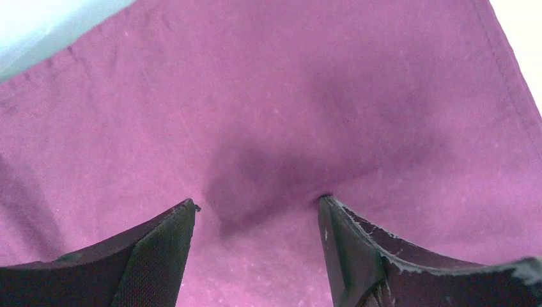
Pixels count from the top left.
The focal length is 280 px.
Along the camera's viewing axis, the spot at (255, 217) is 160 millimeters out.
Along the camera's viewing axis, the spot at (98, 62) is 153 millimeters out.
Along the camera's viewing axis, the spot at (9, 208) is 180 millimeters out.
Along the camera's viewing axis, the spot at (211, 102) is 150 millimeters out.
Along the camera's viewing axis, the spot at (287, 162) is 151 millimeters out.
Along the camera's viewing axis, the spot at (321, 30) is 137 millimeters out.
